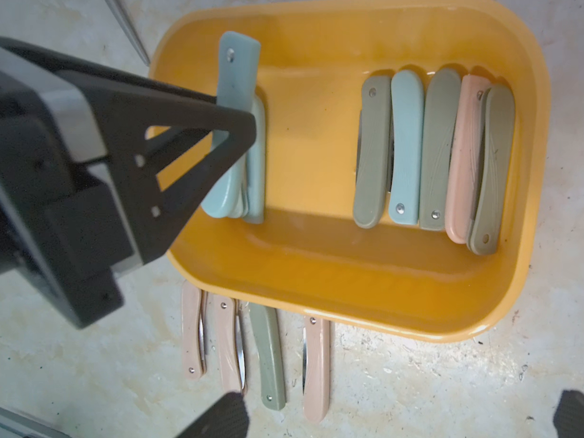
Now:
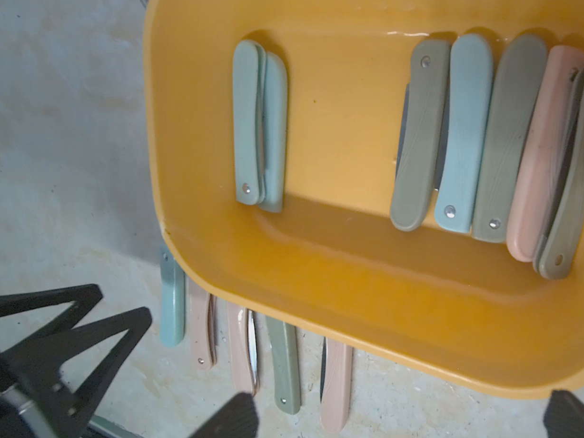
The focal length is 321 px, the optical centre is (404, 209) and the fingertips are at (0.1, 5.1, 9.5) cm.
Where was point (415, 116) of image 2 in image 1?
[368, 135]
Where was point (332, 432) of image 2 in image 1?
[314, 422]
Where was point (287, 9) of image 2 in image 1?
[264, 58]
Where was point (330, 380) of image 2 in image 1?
[311, 371]
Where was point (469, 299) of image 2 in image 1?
[423, 281]
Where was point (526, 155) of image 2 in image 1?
[453, 158]
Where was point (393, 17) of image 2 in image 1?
[346, 61]
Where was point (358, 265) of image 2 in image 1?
[329, 262]
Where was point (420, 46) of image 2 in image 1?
[367, 81]
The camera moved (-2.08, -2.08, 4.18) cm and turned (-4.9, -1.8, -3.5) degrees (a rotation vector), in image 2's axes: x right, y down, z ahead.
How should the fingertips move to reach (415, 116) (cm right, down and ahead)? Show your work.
In image 1: (368, 135)
Lens distortion: small
Corrected for the turn = (368, 135) rotated by (4.9, 1.8, 3.5) degrees = (383, 104)
Shift in x = 383 - 415 = -32 px
Pixels from centre = 383 - 404 = -21 px
Depth = (focal length × move right - pixels from centre × move ahead) / shift = (321 × (-2.08) - (-21) × 4.18) / (-32) = (-667.68 - (-87.78)) / (-32) = -579.9 / (-32) = 18.1 cm
Right of the camera ≈ 0.6 cm
Down from the camera ≈ -4.9 cm
Offset = (right, down, depth) - fingertips = (0.6, -4.9, 18.1) - (0.1, 5.1, 9.5) = (0.5, -10.0, 8.6) cm
Between the fingers? no
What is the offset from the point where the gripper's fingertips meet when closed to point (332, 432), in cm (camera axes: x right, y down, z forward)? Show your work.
In image 1: (314, 422)
Lens distortion: small
Corrected for the turn = (314, 422) rotated by (4.9, 1.8, 3.5) degrees = (318, 378)
Shift in y = 378 - 432 = -54 px
Pixels from centre = 378 - 209 = 169 px
Depth = (focal length × move down - pixels from centre × move ahead) / shift = (321 × (-2.08) - 169 × 4.18) / (-54) = (-667.68 - 706.42) / (-54) = -1374.1 / (-54) = 25.4 cm
Right of the camera ≈ -5.7 cm
Down from the camera ≈ 16.4 cm
Offset = (right, down, depth) - fingertips = (-5.7, 16.4, 25.4) - (0.1, 5.1, 9.5) = (-5.8, 11.3, 15.9) cm
Between the fingers? no
